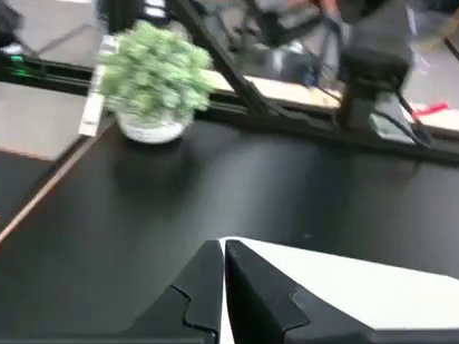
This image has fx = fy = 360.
For a person standing where the camera is and facing the same way, which hand, left or right, is nearer to the spiky green plant? Answer: Left
Pulling the spiky green plant toward the side edge of the photo it's farthest from: right or left? Answer: Right
